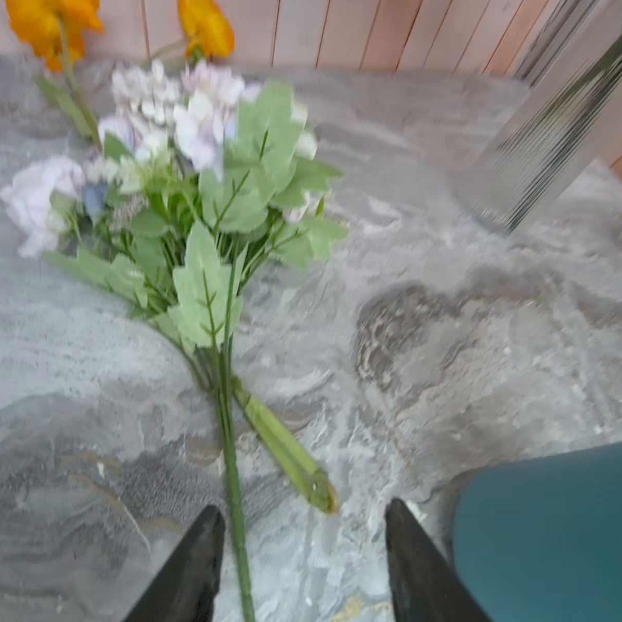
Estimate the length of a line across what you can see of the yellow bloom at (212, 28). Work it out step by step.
True size ≈ 5.1 cm
Edges: (183, 28), (231, 28)
Apparent size = 231 - 183 = 48 px
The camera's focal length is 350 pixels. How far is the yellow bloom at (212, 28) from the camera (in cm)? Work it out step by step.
Distance = focal length × true size / apparent size = 350 × 5.1 / 48 = 37.2 cm
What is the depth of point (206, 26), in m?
0.361
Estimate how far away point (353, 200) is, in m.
0.329
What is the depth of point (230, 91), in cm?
20.4
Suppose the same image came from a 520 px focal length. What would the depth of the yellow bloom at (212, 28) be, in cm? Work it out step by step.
Distance = focal length × true size / apparent size = 520 × 5.1 / 48 = 55.2 cm
